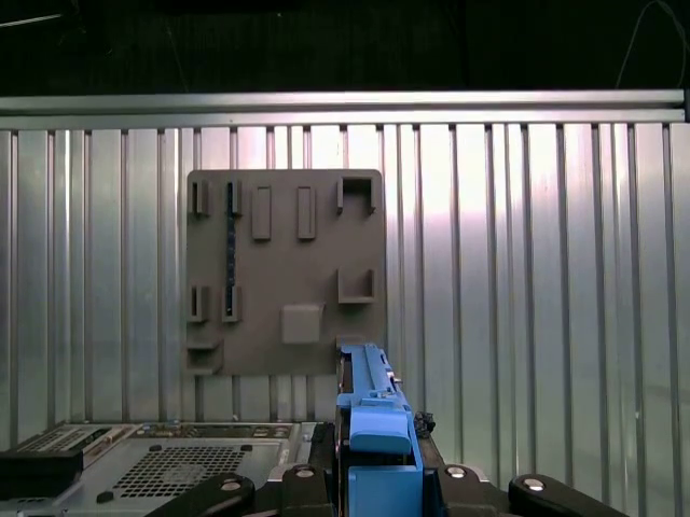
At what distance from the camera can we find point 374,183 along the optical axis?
0.43 metres

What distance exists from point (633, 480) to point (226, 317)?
0.47 m

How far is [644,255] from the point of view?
462 mm

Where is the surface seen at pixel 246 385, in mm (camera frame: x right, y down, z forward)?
(-105, 129, 452)

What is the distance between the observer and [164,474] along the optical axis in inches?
12.96

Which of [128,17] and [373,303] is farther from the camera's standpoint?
[128,17]

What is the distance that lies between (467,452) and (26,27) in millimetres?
1477

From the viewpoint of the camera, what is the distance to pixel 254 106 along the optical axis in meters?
0.46

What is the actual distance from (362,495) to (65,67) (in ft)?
5.08

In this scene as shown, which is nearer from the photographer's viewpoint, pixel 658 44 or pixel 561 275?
pixel 561 275

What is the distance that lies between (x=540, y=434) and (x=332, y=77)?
1.13 meters

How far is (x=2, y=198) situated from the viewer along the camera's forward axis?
0.45 meters

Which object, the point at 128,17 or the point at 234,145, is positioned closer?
the point at 234,145

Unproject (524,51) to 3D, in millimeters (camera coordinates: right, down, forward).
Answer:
(545, -646, 1284)

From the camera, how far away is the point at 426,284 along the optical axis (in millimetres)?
458

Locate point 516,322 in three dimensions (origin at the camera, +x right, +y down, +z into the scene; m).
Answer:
(0.185, 0.064, 0.459)

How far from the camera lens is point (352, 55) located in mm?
1275

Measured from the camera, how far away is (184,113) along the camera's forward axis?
0.46m

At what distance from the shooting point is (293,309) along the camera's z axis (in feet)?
1.03

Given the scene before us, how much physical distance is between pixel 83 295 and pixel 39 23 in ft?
3.68

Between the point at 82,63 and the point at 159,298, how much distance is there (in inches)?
46.09
